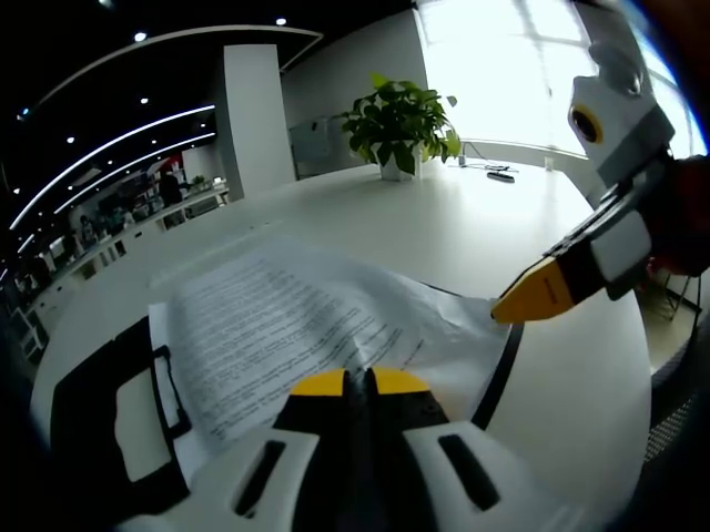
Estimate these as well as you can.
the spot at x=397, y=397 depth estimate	0.079 meters
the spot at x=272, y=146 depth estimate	2.445 meters
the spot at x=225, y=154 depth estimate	2.318 meters
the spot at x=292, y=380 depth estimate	0.117 meters
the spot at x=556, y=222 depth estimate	0.295 meters
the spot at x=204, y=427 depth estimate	0.086 meters
